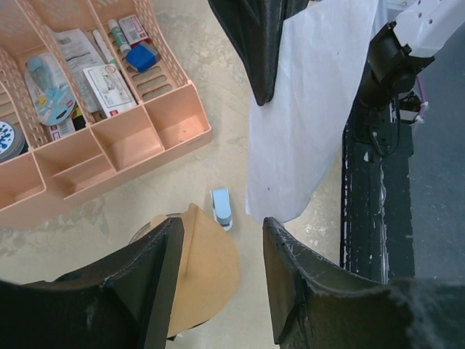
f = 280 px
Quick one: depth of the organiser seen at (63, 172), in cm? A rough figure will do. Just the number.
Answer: 40
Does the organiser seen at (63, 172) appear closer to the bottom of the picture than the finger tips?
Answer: no
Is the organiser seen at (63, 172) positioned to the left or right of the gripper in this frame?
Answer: left
